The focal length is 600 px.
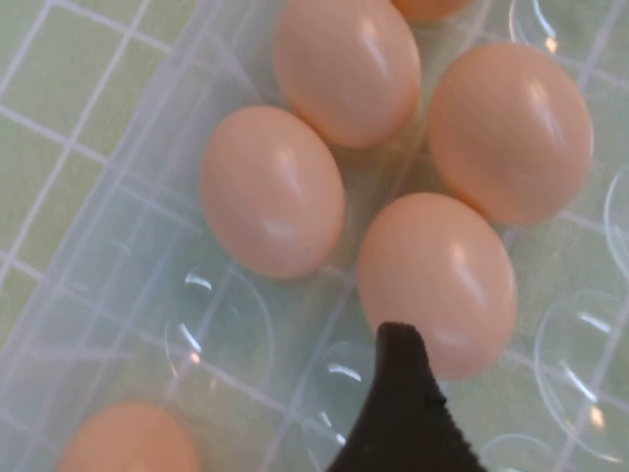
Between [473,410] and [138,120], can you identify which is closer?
[473,410]

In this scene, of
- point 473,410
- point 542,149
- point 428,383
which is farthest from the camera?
point 473,410

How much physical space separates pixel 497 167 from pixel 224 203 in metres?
0.075

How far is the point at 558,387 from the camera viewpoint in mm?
188

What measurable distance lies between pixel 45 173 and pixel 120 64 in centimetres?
5.0

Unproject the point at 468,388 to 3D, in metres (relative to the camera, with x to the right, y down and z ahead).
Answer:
(0.049, 0.047, 0.193)

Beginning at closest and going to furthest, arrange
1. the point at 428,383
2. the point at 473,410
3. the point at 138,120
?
the point at 428,383 → the point at 473,410 → the point at 138,120

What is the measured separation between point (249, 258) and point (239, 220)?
12mm

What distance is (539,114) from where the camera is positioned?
0.156 m

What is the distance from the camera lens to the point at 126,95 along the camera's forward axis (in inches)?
8.93

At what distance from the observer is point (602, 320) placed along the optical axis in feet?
0.619

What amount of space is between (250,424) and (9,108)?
0.153 metres

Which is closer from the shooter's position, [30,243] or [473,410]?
[473,410]

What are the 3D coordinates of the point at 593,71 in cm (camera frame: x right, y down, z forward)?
(9.2, -5.7, 20.0)

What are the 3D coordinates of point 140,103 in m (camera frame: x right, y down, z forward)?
(-0.066, -0.052, 0.225)

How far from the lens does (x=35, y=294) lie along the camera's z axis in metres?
0.222

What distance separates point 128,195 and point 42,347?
63 mm

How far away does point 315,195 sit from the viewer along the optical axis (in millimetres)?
166

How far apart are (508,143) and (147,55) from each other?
141mm

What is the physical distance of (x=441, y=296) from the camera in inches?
5.99

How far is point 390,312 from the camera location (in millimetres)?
159

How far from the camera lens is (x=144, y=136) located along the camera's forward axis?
223 millimetres

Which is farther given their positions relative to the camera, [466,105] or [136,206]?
[136,206]
